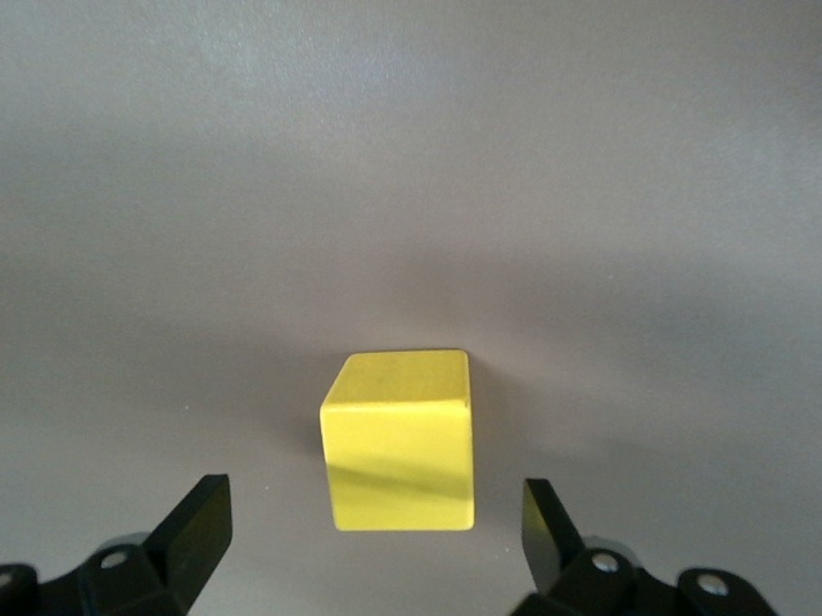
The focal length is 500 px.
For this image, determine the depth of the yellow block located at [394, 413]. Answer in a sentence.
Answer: The yellow block located at [394, 413] lies at roughly 159 millimetres from the camera.
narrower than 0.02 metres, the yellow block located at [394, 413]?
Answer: No.
